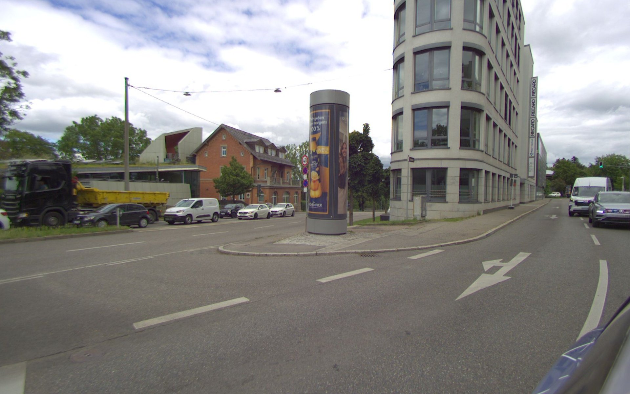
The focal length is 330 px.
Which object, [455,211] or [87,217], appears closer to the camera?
[87,217]

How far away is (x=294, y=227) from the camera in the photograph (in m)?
23.4

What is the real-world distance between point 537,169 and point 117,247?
2533 inches

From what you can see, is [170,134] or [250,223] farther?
[170,134]

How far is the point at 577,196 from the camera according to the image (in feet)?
72.2

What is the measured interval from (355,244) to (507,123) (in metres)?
24.3

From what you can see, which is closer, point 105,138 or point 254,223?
point 254,223

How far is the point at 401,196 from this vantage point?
2142cm

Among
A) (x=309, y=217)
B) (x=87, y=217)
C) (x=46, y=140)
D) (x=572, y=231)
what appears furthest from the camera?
(x=46, y=140)

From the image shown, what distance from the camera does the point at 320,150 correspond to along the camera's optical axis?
438 inches

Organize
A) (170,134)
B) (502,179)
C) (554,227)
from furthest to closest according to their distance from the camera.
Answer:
(170,134)
(502,179)
(554,227)

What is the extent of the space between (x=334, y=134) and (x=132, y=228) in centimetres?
1252

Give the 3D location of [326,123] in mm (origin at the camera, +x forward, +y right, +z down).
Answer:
(11063, 543, -2267)

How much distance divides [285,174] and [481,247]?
51.2 meters

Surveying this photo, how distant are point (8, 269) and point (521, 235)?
15.0 metres

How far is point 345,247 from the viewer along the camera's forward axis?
9.31 meters

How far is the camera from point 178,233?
16.6m

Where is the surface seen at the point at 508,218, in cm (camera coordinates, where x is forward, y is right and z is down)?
(1709, 1038, 126)

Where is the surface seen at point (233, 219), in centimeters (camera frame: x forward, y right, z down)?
(2841, -671, 218)

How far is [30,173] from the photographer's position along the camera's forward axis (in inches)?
669

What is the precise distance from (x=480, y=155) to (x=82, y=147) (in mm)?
60471

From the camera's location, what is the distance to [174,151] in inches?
2329

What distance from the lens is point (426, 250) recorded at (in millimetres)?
8818
